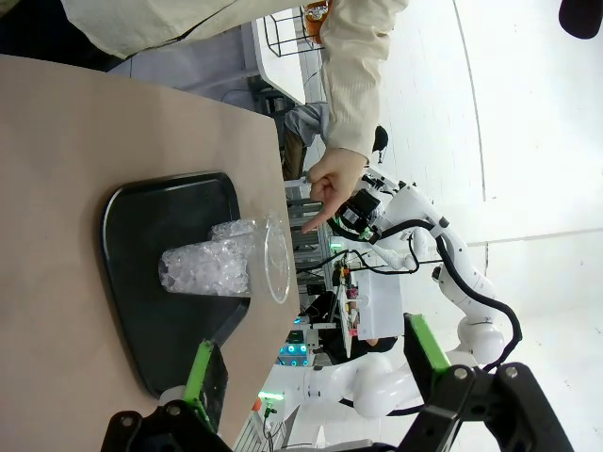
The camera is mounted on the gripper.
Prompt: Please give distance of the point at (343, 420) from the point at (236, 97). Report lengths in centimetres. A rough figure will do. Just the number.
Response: 290

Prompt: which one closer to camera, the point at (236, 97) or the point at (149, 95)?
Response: point at (149, 95)

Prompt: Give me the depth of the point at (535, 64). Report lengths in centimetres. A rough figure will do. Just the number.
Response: 290

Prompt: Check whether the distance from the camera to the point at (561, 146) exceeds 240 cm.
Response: Yep.

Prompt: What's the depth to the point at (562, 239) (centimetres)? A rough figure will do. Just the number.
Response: 330

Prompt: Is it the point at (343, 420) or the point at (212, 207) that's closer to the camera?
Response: point at (212, 207)

